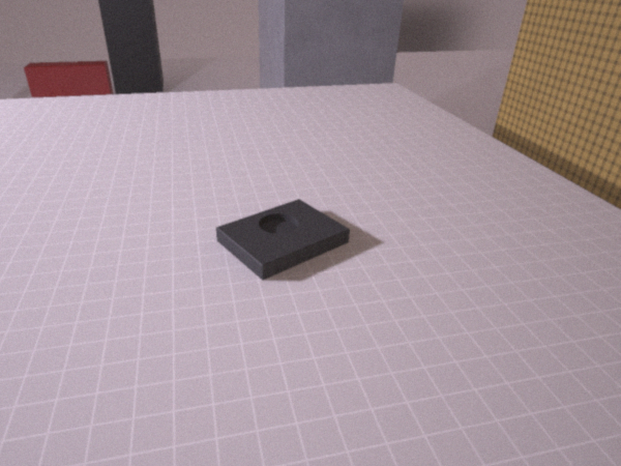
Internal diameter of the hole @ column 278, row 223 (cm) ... 2.6 centimeters
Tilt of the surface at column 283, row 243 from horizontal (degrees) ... 0 degrees
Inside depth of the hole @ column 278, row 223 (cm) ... 0.5 centimeters
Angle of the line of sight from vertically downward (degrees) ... 59 degrees
